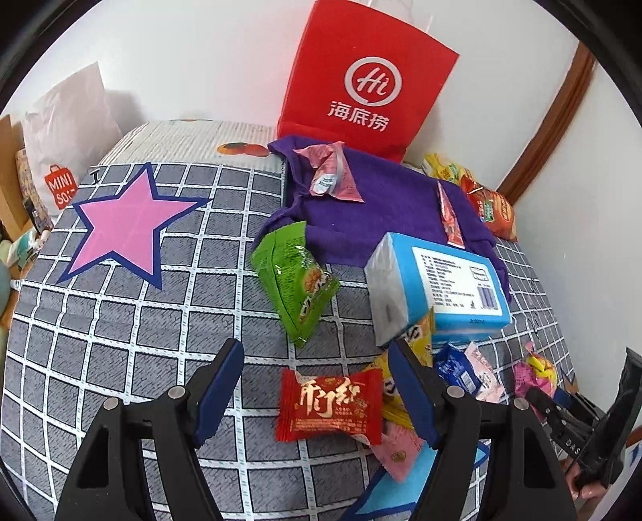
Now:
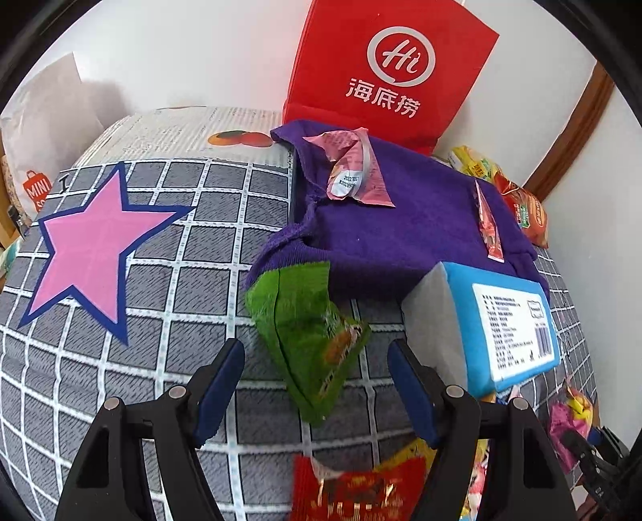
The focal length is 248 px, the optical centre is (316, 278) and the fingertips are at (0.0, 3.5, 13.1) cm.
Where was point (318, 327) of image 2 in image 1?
[298, 260]
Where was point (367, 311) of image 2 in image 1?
[338, 272]
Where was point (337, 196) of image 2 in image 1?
[317, 193]
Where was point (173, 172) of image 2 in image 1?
[193, 173]
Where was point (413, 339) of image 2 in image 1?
[372, 292]
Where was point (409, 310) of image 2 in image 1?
[369, 272]
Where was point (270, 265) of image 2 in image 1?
[268, 231]
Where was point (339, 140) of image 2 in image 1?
[320, 151]
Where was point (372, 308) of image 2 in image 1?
[342, 270]
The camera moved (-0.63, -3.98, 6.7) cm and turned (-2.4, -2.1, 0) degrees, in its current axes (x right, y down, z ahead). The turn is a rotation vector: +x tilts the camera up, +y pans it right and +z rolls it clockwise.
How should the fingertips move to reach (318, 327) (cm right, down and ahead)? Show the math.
Match in image 1: (298, 260)
Lens distortion: small
Corrected for the turn = (298, 260) rotated by (2.4, 2.1, 0) degrees = (307, 250)
Disparity in y = 250 - 327 = -77 px
Pixels from centre = 250 - 278 = -28 px
Depth = (focal length * move down - pixels from centre * move ahead) / disparity = (248 * (-3.98) - (-28) * 6.7) / (-77) = (-987.04 - (-187.6)) / (-77) = -799.44 / (-77) = 10.4 cm
Right of the camera = (x - centre x) * depth / focal length = (318 - 316) * 10.4 / 248 = 0.1 cm
Down from the camera = (y - centre y) * depth / focal length = (327 - 278) * 10.4 / 248 = 2.1 cm
Offset = (right, down, depth) - fingertips = (0.1, 2.1, 10.4) - (0.0, 3.5, 13.1) = (0.1, -1.4, -2.7) cm
If I closed now, would that point be between the fingertips? no
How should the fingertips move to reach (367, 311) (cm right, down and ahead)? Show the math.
Match in image 1: (338, 272)
Lens distortion: small
Corrected for the turn = (338, 272) rotated by (2.4, 2.1, 0) degrees = (347, 262)
Disparity in y = 262 - 311 = -49 px
Pixels from centre = 262 - 278 = -16 px
Depth = (focal length * move down - pixels from centre * move ahead) / disparity = (248 * (-3.98) - (-16) * 6.7) / (-49) = (-987.04 - (-107.2)) / (-49) = -879.84 / (-49) = 18.0 cm
Right of the camera = (x - centre x) * depth / focal length = (367 - 316) * 18.0 / 248 = 3.7 cm
Down from the camera = (y - centre y) * depth / focal length = (311 - 278) * 18.0 / 248 = 2.4 cm
Offset = (right, down, depth) - fingertips = (3.7, 2.4, 18.0) - (0.0, 3.5, 13.1) = (3.7, -1.1, 4.9) cm
If I closed now, would that point be between the fingertips? no
